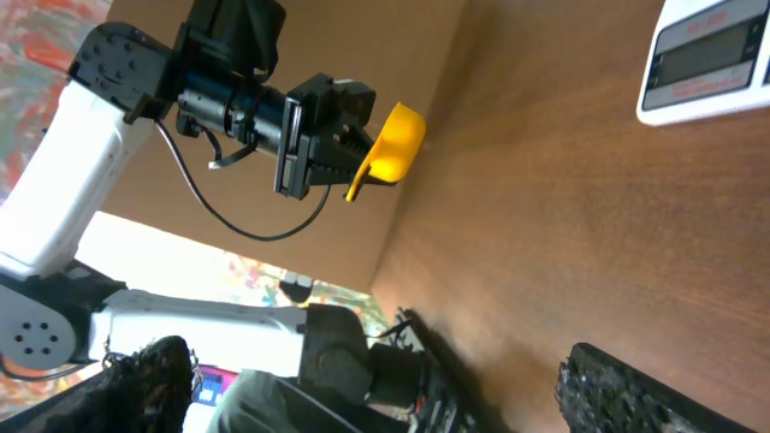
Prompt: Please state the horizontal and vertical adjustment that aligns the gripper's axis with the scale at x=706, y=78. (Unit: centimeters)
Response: right by 18.4; up by 5.1

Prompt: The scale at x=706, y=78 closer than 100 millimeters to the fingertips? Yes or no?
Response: No

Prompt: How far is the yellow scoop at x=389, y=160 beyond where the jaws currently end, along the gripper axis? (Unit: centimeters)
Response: 23.0

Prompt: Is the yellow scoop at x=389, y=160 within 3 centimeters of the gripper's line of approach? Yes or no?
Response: Yes

